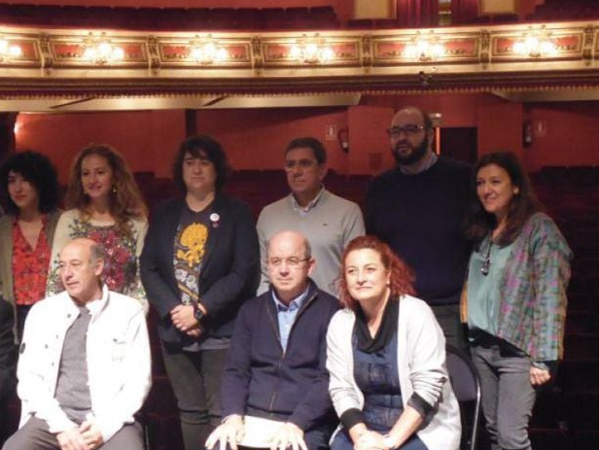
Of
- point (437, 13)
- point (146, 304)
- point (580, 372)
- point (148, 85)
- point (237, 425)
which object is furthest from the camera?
point (437, 13)

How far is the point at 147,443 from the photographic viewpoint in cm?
290

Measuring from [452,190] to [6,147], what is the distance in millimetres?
10823

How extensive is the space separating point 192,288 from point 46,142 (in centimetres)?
1214

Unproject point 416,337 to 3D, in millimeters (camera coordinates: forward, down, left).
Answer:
(2672, 335, -347)

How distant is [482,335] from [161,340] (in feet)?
3.68

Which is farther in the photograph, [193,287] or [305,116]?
[305,116]

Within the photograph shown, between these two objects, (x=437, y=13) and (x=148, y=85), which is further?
(x=437, y=13)

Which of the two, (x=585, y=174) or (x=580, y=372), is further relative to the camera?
(x=585, y=174)

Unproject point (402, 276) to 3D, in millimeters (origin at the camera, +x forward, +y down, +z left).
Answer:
(2751, 158, -313)

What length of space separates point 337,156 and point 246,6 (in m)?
2.97

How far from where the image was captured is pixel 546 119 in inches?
587

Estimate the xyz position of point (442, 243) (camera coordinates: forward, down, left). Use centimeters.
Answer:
(320, 7, -51)

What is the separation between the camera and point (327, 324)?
288 cm

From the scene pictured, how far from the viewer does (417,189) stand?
3273mm

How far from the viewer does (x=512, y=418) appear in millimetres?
2877

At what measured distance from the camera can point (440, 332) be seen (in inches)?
106

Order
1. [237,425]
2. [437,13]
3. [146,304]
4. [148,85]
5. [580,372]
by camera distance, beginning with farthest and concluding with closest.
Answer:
[437,13], [148,85], [580,372], [146,304], [237,425]

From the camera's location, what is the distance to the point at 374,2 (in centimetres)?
1413

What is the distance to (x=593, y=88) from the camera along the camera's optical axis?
13.7 m

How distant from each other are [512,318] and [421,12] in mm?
12731

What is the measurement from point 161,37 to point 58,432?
10292 millimetres

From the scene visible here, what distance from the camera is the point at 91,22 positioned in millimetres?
13295
